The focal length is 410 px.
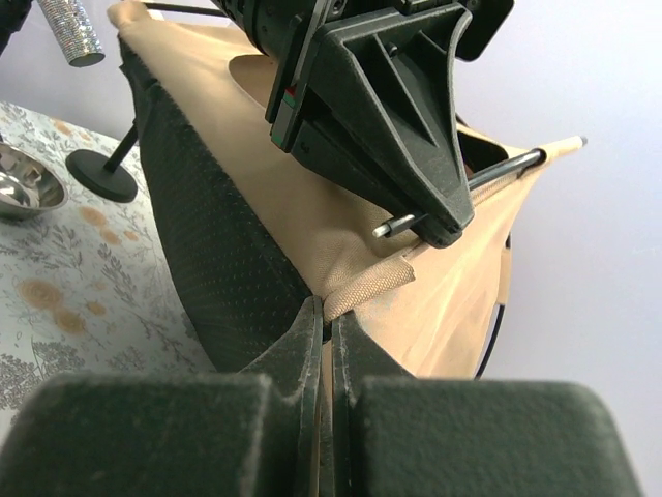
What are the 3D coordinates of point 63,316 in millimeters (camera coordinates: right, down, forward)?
(-271, 64, 408)

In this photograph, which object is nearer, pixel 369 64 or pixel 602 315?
pixel 369 64

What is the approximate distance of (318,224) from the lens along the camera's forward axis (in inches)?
6.58

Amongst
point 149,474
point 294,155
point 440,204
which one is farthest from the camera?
point 294,155

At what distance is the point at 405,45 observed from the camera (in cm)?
17.3

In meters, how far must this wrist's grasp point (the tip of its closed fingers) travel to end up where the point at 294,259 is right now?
0.025

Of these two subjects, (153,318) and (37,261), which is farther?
(153,318)

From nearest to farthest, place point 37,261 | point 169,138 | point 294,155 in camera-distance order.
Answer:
point 294,155, point 169,138, point 37,261

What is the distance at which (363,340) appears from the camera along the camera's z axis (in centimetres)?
10.1

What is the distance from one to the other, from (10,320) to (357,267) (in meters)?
0.375

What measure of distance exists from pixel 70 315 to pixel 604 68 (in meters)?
0.722

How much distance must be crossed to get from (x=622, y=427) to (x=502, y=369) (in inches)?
6.21

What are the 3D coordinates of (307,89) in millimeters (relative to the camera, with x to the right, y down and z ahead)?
(-9, -63, 156)

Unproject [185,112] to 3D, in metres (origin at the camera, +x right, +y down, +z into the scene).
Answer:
(-0.085, -0.082, 0.236)

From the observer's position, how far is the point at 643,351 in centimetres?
51.9

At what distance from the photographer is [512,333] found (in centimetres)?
58.1

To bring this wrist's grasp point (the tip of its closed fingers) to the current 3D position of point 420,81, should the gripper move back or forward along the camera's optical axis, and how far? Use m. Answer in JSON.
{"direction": "forward", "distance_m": 0.021}

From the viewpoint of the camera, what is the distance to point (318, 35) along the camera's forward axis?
14.0cm

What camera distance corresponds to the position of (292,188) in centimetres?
18.5

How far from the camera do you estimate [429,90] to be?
6.69 inches

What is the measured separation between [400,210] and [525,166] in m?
0.072

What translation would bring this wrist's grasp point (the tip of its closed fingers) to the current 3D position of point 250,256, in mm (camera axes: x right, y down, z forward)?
(-36, -18, 38)

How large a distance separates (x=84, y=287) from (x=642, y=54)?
2.468 ft

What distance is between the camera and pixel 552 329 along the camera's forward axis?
1.843 ft

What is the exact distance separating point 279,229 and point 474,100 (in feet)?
1.761

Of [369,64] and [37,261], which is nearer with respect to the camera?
[369,64]

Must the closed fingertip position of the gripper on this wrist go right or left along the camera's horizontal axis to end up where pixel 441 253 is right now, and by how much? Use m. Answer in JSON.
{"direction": "right", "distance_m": 0.047}
